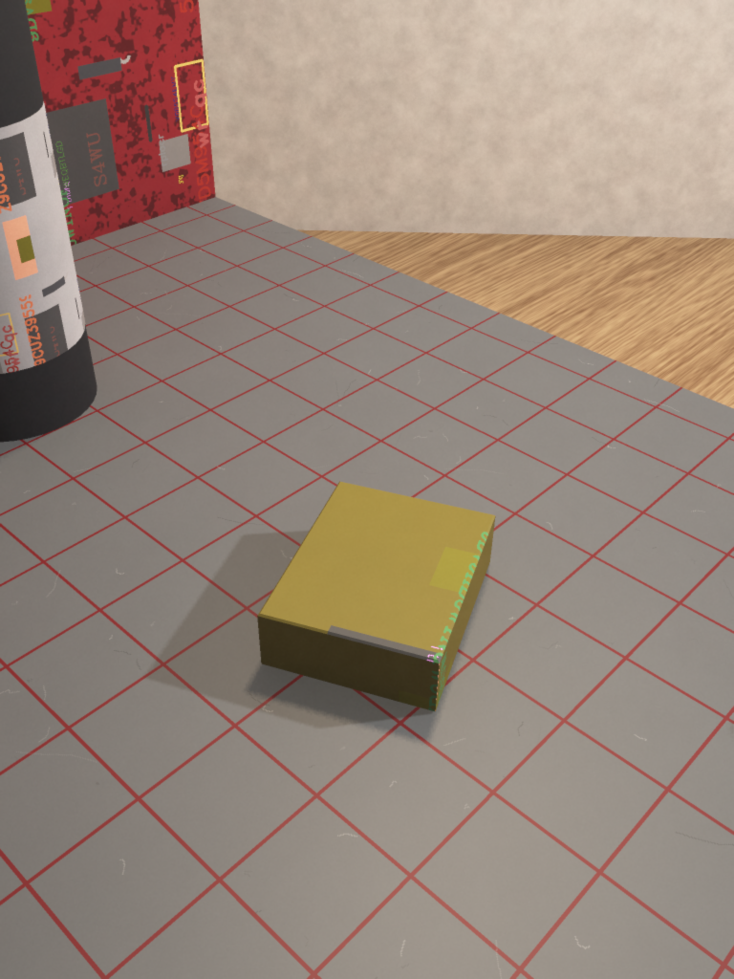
shallower of the box located at (378, 595) and pixel (5, 504): the box located at (378, 595)
pixel (339, 364) range from camera: 57 centimeters
viewer distance to pixel (676, 701): 37 centimeters
pixel (344, 556) depth (from camera): 39 centimeters
distance from pixel (599, 150) to pixel (5, 504): 254 centimeters
camera depth of pixel (334, 495): 42 centimeters
farther object (pixel (368, 519) | pixel (599, 150)): pixel (599, 150)
distance the box located at (378, 595) to pixel (368, 519): 5 centimeters
